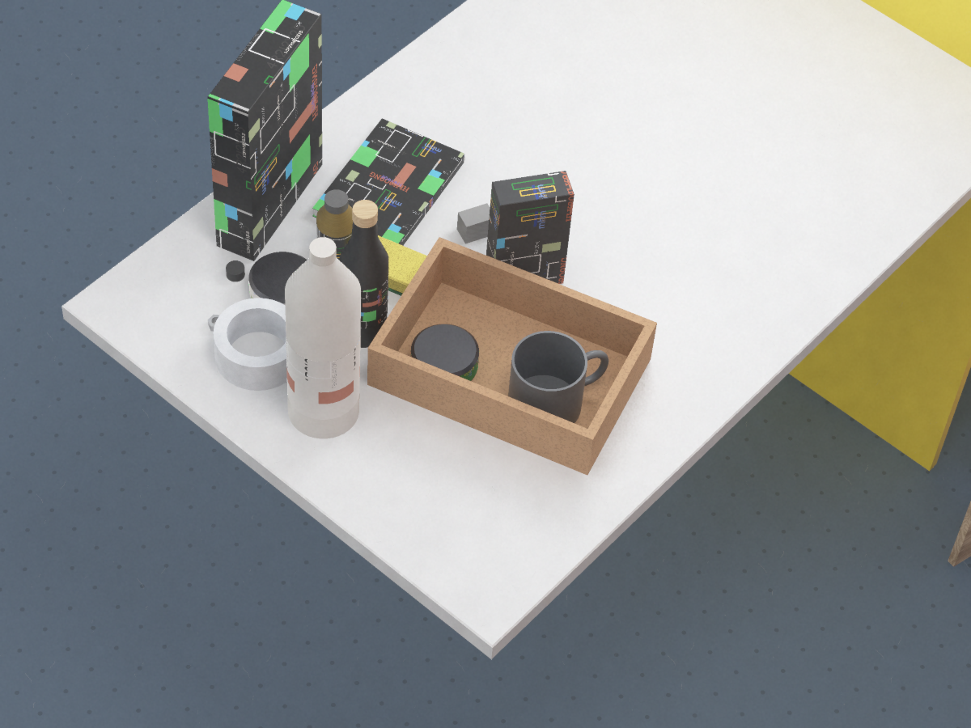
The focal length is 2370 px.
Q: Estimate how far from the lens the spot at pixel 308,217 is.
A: 3.11 metres.
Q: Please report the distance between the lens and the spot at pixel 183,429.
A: 3.94 metres.
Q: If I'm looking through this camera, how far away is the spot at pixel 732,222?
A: 3.14 metres.
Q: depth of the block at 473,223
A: 3.07 metres.
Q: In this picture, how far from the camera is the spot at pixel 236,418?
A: 2.91 metres.
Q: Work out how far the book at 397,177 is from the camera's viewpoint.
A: 3.14 metres.
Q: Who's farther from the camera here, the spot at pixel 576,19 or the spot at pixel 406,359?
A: The spot at pixel 576,19.
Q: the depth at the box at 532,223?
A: 2.95 metres.
